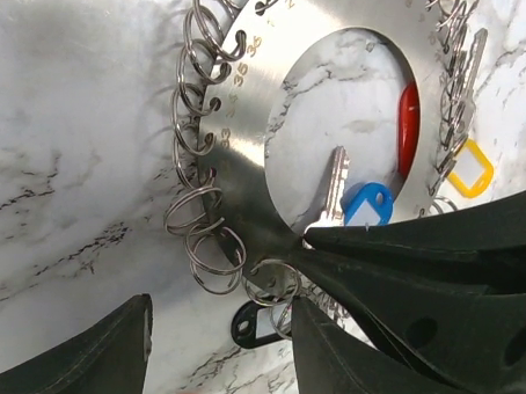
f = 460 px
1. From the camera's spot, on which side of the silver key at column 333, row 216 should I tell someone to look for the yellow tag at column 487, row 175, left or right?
right
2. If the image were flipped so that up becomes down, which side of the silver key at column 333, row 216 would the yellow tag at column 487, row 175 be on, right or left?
right
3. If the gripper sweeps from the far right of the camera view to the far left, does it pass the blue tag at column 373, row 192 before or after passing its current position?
before
